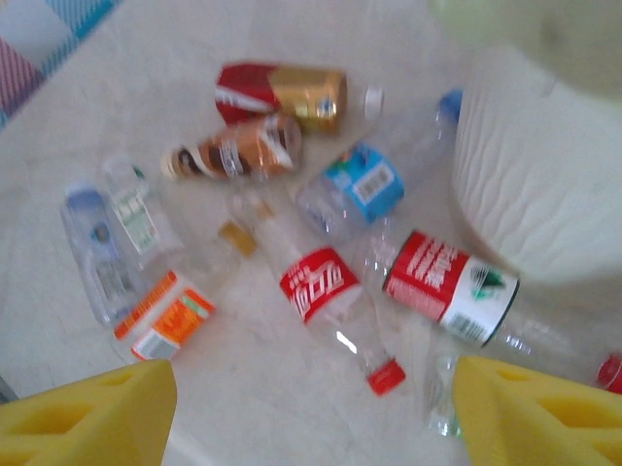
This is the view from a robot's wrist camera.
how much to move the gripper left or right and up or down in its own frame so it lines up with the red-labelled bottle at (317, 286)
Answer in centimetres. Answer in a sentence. Go 0.6cm right and 10.6cm down.
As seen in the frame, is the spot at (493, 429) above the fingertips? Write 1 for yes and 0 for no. 0.
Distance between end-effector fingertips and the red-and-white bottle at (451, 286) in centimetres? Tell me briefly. approx 23.0cm
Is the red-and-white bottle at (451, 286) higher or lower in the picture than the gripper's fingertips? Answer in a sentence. The red-and-white bottle at (451, 286) is higher in the picture.
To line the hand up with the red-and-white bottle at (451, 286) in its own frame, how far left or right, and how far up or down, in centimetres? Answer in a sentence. Go 11.0cm right and 9.4cm down.
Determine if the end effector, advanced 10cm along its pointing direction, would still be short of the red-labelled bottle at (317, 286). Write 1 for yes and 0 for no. 1
